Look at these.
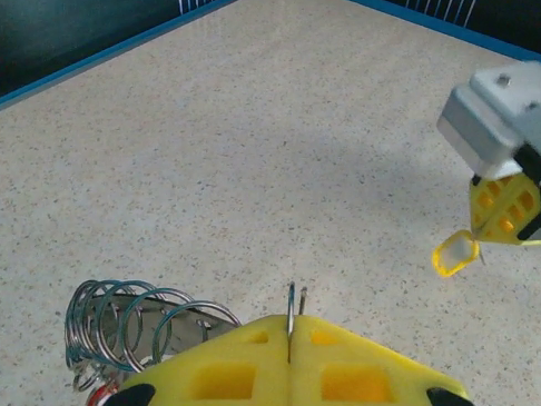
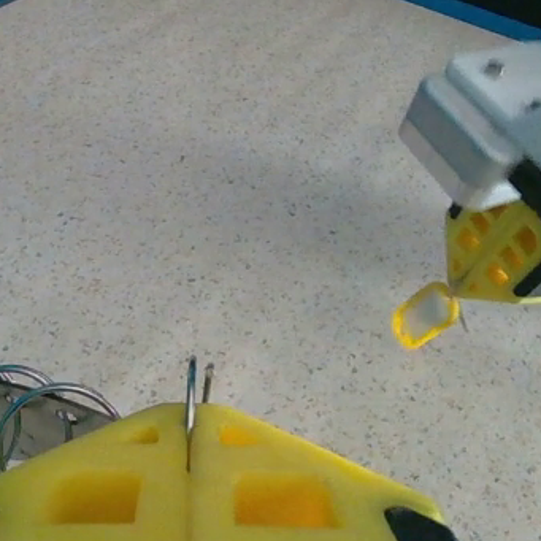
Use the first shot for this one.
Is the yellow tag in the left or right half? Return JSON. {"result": "right"}
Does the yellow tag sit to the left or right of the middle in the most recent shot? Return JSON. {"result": "right"}
